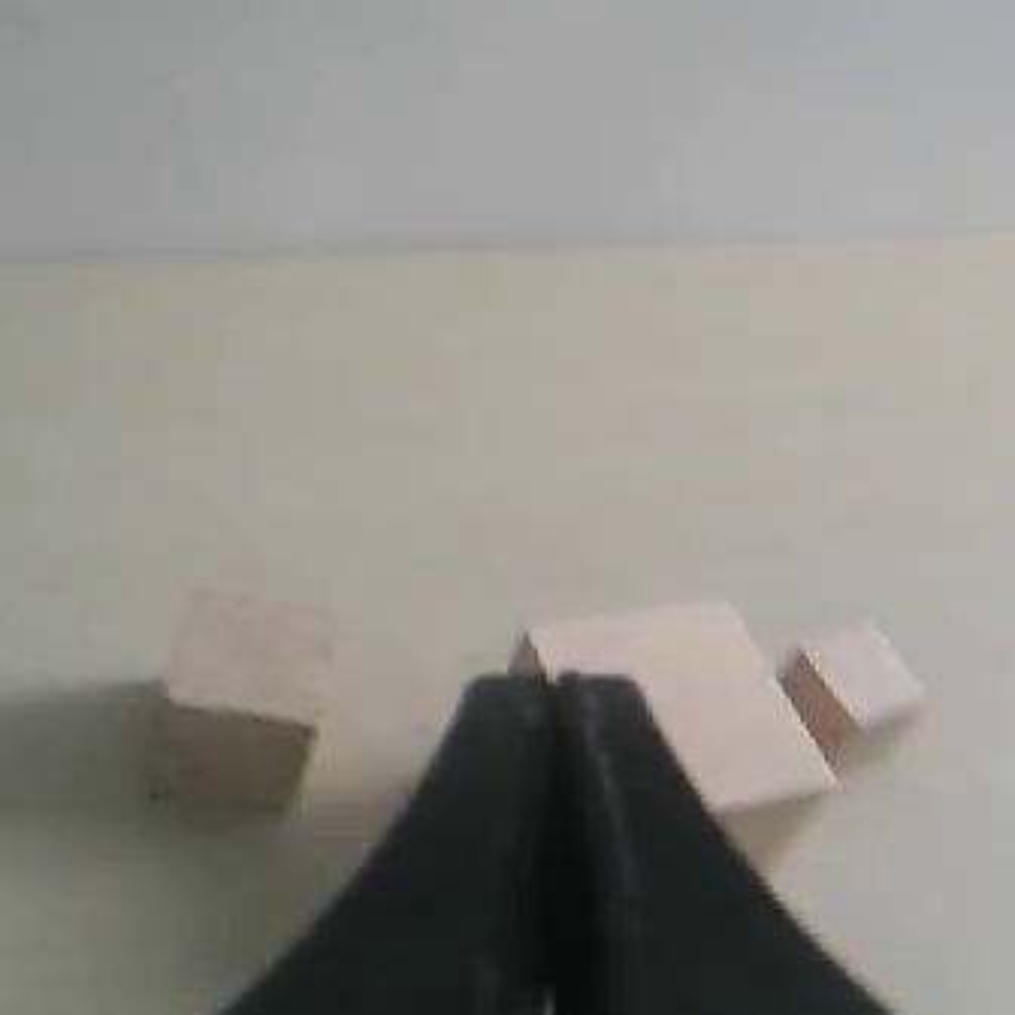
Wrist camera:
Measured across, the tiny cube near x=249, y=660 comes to five centimetres.
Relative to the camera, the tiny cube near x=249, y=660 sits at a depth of forty-eight centimetres.
